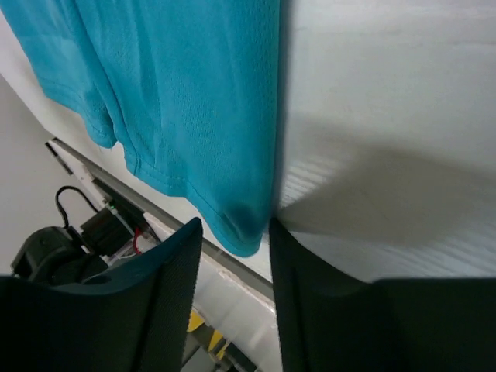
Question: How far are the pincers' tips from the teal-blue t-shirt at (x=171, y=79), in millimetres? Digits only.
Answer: 72

